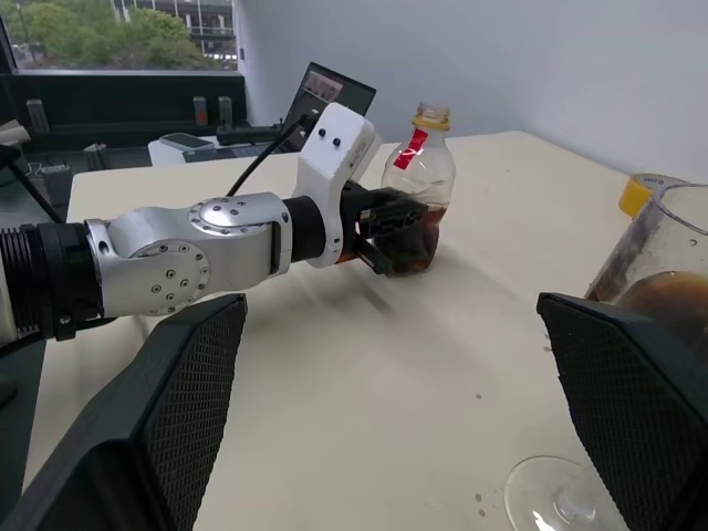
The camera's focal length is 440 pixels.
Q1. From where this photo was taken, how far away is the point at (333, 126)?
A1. 290 mm

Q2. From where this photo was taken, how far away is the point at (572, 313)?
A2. 89 mm

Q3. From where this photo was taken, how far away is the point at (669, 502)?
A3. 62 mm

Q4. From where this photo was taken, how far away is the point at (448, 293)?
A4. 380 mm

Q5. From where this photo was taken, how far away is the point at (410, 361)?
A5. 308 mm

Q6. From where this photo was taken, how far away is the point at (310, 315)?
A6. 342 mm

